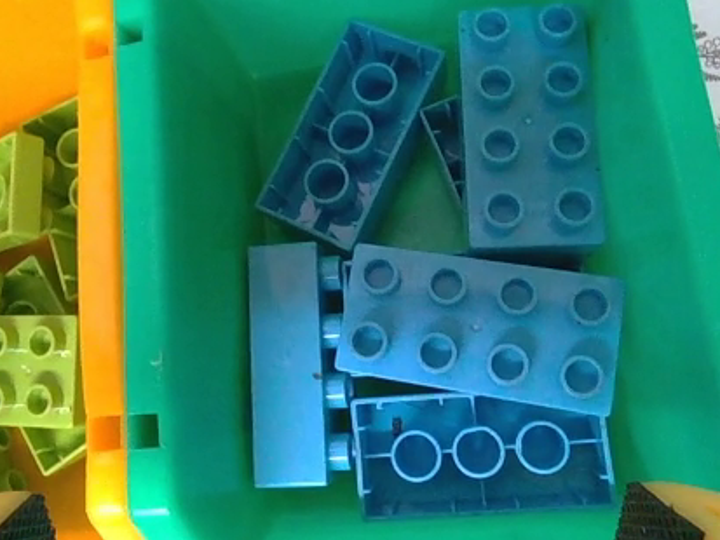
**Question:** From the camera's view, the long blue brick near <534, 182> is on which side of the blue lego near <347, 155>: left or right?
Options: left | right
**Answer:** right

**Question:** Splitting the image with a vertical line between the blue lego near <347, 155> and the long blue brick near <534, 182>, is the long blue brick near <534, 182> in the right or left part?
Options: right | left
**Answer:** right

